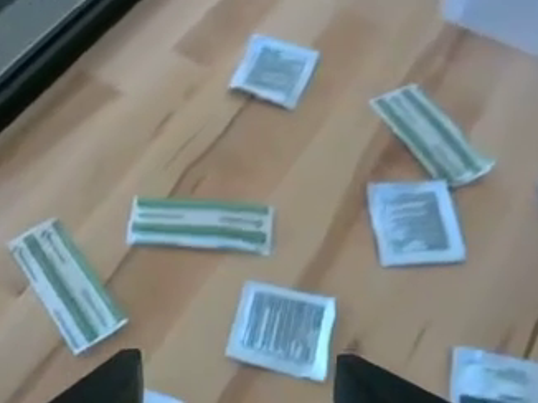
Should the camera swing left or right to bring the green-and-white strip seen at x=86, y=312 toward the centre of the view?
Left.
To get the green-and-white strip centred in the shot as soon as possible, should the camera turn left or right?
Left.
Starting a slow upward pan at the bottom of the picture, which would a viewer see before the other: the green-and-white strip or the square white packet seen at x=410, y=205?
The green-and-white strip.
